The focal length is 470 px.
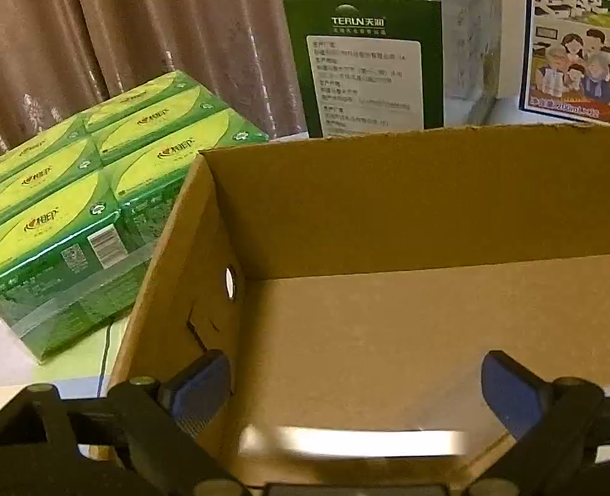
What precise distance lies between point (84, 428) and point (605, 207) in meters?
0.35

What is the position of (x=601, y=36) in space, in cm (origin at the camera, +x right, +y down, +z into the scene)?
(31.8, -23.4, 40.2)

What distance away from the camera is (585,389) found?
85mm

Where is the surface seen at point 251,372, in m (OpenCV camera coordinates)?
(-0.040, 0.089, 0.329)

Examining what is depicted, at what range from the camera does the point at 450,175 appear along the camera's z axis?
298 millimetres

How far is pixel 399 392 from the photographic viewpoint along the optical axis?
29.7cm

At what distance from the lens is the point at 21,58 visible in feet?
3.69

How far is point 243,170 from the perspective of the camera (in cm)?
31.1

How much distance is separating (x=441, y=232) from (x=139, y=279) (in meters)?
0.24

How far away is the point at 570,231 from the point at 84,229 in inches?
14.62

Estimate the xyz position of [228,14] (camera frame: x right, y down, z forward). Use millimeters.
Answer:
(-225, -637, 1171)

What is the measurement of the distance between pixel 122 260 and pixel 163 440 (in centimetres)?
30.2

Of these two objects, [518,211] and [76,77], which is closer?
[518,211]

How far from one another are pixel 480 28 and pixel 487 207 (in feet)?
0.63

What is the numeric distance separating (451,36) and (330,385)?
26.3 centimetres

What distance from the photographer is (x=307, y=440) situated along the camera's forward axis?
28.5cm

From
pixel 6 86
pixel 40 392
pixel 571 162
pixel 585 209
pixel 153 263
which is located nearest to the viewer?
pixel 40 392

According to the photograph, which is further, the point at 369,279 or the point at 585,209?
the point at 369,279

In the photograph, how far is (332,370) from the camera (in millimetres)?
319

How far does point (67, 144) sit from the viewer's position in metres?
0.43

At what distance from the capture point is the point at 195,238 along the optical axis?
0.900 feet

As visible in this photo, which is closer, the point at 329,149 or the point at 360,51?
the point at 329,149

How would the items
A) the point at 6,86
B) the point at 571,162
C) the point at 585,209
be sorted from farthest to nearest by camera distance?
the point at 6,86, the point at 585,209, the point at 571,162
